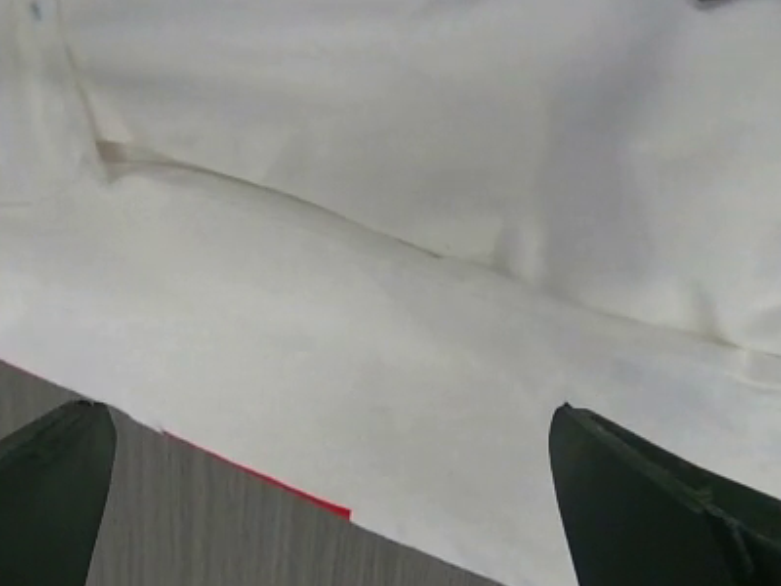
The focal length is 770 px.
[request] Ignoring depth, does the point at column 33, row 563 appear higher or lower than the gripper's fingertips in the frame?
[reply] lower
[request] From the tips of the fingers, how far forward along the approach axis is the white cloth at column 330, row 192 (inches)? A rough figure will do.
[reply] 6 inches
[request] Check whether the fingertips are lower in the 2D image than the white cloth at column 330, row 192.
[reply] yes
